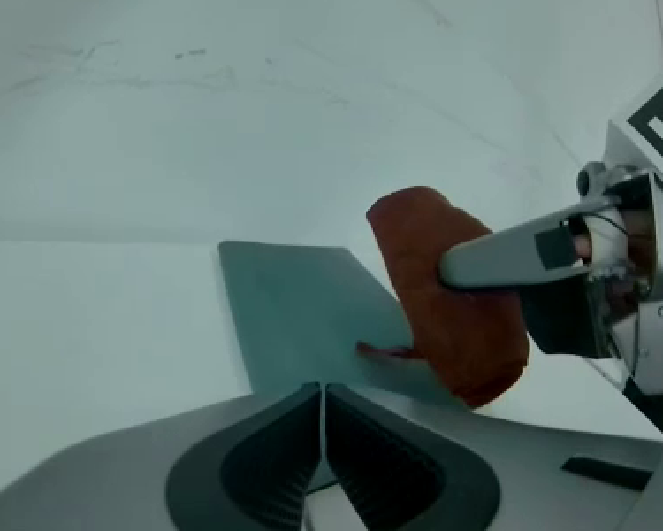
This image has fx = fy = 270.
| the surface at (352, 53) distance from viewpoint (millimetres) | 237 |
| the surface at (391, 177) distance from viewpoint (millimetres) | 339 |
| the surface at (411, 199) distance from viewpoint (millimetres) | 190 |
| the surface at (255, 149) distance from viewpoint (millimetres) | 248 |
| the surface at (345, 294) distance from viewpoint (millimetres) | 238 |
